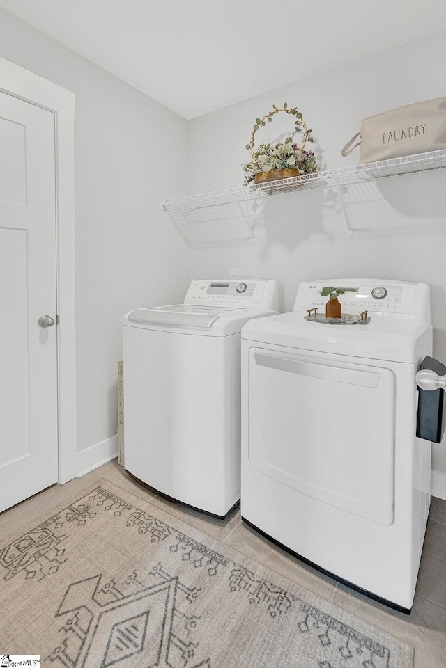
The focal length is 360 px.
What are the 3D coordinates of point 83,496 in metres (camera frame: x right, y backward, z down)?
(-0.72, -1.84, 0.84)

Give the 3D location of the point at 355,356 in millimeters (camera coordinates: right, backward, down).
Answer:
(440, -1187, 75)

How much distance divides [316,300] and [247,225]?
0.76m

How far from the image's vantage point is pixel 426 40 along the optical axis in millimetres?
1742

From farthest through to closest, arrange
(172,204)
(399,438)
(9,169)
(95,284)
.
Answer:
(172,204), (95,284), (9,169), (399,438)

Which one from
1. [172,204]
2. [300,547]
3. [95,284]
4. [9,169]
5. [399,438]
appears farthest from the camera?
[172,204]

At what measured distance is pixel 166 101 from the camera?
2373 mm

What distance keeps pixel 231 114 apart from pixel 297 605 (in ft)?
8.84

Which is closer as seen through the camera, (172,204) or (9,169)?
(9,169)

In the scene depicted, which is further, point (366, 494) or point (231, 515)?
point (231, 515)

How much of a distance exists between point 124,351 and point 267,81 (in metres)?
1.81

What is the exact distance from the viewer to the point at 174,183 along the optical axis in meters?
2.55

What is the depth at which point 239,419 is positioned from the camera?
5.47 feet

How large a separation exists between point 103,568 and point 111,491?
20.9 inches

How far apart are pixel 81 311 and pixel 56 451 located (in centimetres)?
78

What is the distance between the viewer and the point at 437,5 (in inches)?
61.6

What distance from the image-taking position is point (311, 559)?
1.36m

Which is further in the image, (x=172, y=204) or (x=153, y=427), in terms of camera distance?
(x=172, y=204)

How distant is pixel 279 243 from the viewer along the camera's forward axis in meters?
2.27

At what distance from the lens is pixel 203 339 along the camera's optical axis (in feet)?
5.20

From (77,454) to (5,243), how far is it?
46.1 inches

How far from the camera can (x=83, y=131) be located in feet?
6.36

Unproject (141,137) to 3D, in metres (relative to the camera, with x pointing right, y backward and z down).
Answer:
(-0.52, -2.28, -1.26)
